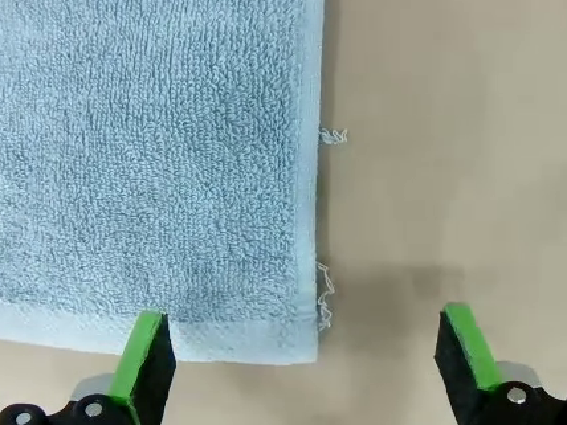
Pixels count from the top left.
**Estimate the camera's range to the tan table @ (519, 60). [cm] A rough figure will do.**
13 cm

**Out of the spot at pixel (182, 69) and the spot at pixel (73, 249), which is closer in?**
the spot at pixel (182, 69)

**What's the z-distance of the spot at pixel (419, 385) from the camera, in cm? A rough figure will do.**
17 cm

